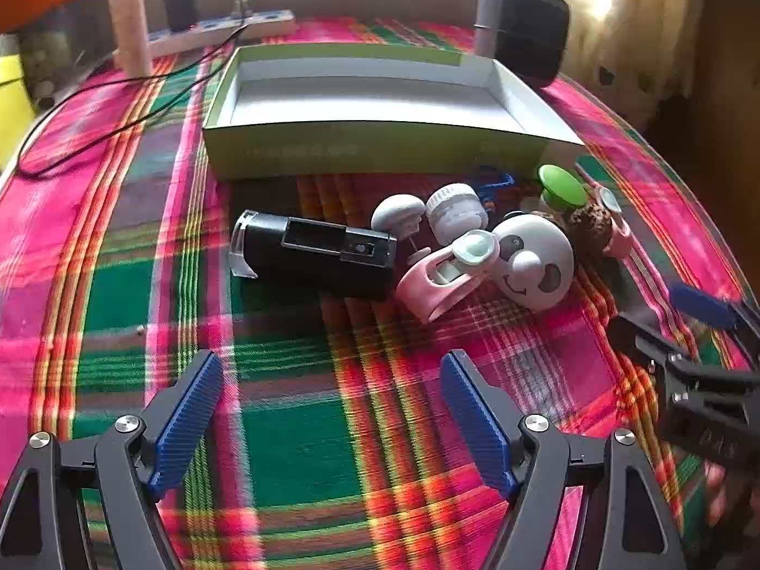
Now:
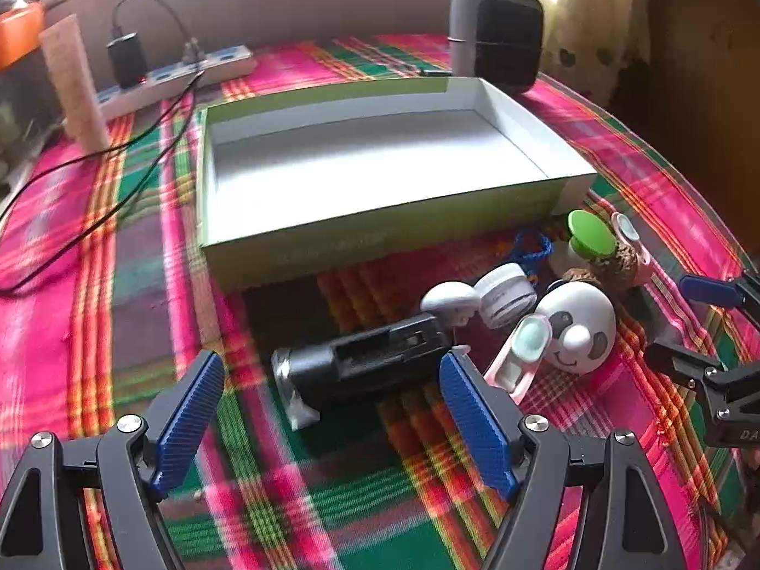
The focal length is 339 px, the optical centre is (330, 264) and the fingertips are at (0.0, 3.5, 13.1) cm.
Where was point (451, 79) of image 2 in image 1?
[465, 55]
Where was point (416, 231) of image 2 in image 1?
[394, 153]
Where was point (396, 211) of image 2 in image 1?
[376, 127]
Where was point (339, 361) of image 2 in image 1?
[290, 234]
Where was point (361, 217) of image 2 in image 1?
[344, 126]
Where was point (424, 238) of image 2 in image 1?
[402, 164]
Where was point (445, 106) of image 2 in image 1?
[458, 80]
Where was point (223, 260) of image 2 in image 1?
[218, 145]
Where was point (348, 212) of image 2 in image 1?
[334, 119]
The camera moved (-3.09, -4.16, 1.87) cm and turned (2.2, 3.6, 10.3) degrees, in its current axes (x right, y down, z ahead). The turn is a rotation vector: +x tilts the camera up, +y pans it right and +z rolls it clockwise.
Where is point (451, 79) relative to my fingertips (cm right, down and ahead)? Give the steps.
In image 1: (465, 55)
Lens distortion: large, but it has little effect on this depth
Without the rotation = (465, 55) rotated by (-2.2, -3.6, -10.3) degrees = (402, 58)
Disparity in x = 402 − 451 = -49 px
Pixels from centre = 402 − 330 = 72 px
Depth = (focal length × move right − pixels from centre × move ahead) / disparity = (339 × (-3.09) − 72 × 1.87) / (-49) = (-1047.51 − 134.64) / (-49) = -1182.15 / (-49) = 24.1 cm
Right of the camera ≈ 10.1 cm
Down from the camera ≈ -15.6 cm
From the fingertips = (right, down, depth) − fingertips = (10.1, -15.6, 24.1) − (0.0, 3.5, 13.1) = (10.1, -19.1, 11.0) cm
If I closed now, would that point be between the fingertips? no
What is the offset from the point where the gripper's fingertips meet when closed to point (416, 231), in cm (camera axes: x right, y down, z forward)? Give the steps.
In image 1: (394, 153)
Lens distortion: too large to triangulate
Depth by eye ≈ 15.9 cm
Right of the camera = (x − centre x) × depth / focal length = (416 − 330) × 15.9 / 339 = 4.0 cm
Down from the camera = (y − centre y) × depth / focal length = (231 − 264) × 15.9 / 339 = -1.5 cm
From the fingertips = (right, down, depth) − fingertips = (4.0, -1.5, 15.9) − (0.0, 3.5, 13.1) = (4.0, -5.0, 2.8) cm
If I closed now, would that point be between the fingertips? no
